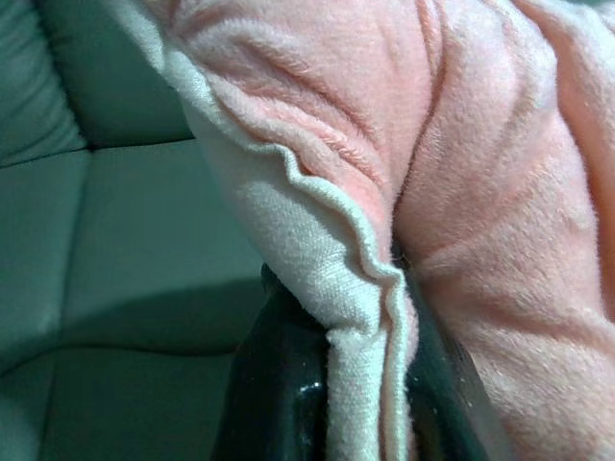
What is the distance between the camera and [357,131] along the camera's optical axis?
0.068 metres

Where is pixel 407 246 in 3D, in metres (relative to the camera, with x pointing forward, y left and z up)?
(0.084, -0.021, -0.003)

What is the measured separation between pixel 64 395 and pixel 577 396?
0.409m

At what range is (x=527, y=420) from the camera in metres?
0.073

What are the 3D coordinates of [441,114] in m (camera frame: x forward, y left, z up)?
(0.079, -0.026, 0.024)

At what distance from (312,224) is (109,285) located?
0.421 meters

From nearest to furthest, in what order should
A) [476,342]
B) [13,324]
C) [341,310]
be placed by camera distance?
[341,310]
[476,342]
[13,324]

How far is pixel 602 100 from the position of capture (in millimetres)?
82

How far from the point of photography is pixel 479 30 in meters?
0.080

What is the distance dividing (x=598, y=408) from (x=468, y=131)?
56 millimetres

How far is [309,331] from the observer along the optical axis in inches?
2.43

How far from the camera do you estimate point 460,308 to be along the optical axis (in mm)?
81

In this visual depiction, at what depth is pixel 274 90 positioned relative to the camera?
0.213ft

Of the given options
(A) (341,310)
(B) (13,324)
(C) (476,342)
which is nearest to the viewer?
(A) (341,310)

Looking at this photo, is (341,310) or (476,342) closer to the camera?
(341,310)

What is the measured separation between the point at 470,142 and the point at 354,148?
0.091ft

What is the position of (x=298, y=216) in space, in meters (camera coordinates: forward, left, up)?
(0.061, 0.002, 0.002)

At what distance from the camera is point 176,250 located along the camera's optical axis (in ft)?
1.430

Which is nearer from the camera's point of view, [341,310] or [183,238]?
[341,310]

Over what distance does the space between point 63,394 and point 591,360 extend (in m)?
0.414

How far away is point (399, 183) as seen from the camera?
3.13 inches

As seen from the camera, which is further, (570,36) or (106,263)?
(106,263)
